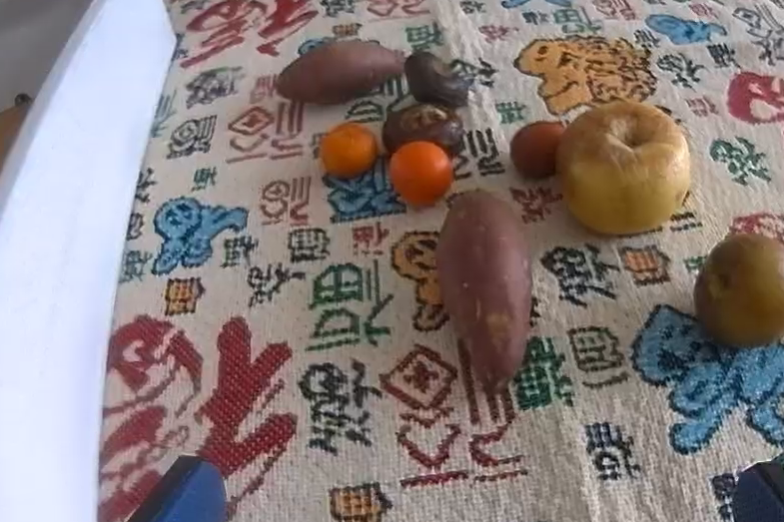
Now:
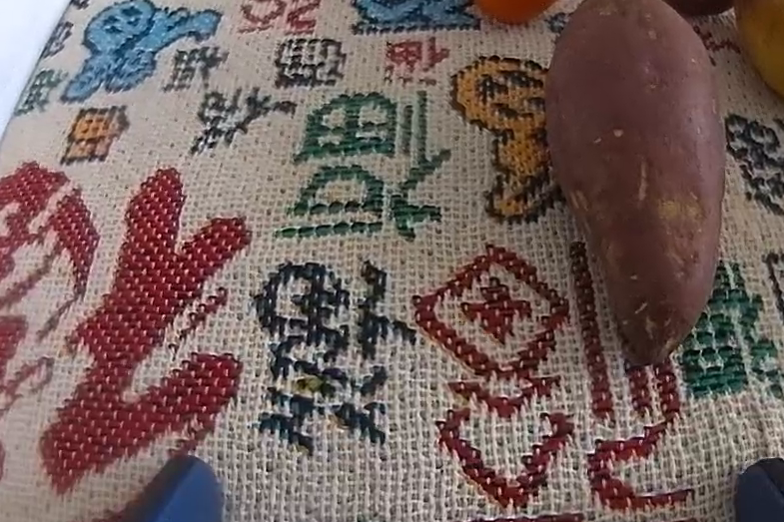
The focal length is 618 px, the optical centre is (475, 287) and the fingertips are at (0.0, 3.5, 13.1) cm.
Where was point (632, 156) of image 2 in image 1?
[472, 296]
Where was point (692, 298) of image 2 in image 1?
[510, 361]
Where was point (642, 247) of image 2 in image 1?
[481, 339]
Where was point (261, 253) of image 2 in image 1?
[299, 360]
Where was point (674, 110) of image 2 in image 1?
[493, 269]
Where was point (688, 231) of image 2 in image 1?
[503, 328]
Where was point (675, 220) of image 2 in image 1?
[496, 324]
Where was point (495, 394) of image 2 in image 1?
[422, 417]
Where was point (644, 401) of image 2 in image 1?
[496, 414]
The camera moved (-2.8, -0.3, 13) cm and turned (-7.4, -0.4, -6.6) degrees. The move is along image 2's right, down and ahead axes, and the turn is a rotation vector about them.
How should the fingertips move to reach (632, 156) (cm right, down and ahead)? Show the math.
Same point in image 1: (472, 296)
Lens distortion: small
With the camera's turn undone = (472, 296) rotated by (7.4, 0.4, 6.6) degrees = (480, 216)
Disparity in x = 480 − 632 = -152 px
Pixels from centre = 480 − 475 = 5 px
Depth = (focal length × move right − pixels from centre × move ahead) ÷ disparity = (618 × (-2.8) − 5 × 13) ÷ (-152) = (-1730.4 − 65) ÷ (-152) = -1795.4 ÷ (-152) = 11.8 cm
Right of the camera = (x − centre x) × depth ÷ focal length = (632 − 475) × 11.8 ÷ 618 = 3.0 cm
Down from the camera = (y − centre y) × depth ÷ focal length = (156 − 287) × 11.8 ÷ 618 = -2.5 cm
Offset = (right, down, depth) − fingertips = (3.0, -2.5, 11.8) − (0.0, 3.5, 13.1) = (3.0, -6.0, -1.3) cm
Would the fingertips close on that exact spot? no
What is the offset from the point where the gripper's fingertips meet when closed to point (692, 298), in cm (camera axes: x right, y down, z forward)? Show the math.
Same point in image 1: (510, 361)
Lens distortion: small
With the camera's turn undone = (510, 361) rotated by (7.4, 0.4, 6.6) degrees = (510, 285)
Disparity in x = 510 − 692 = -182 px
Pixels from centre = 510 − 475 = 35 px
Depth = (focal length × move right − pixels from centre × move ahead) ÷ disparity = (618 × (-2.8) − 35 × 13) ÷ (-182) = (-1730.4 − 455) ÷ (-182) = -2185.4 ÷ (-182) = 12.0 cm
Right of the camera ≈ 4.4 cm
Down from the camera ≈ 0.2 cm
Offset = (right, down, depth) − fingertips = (4.4, 0.2, 12.0) − (0.0, 3.5, 13.1) = (4.4, -3.3, -1.1) cm
Would the fingertips close on that exact spot? no
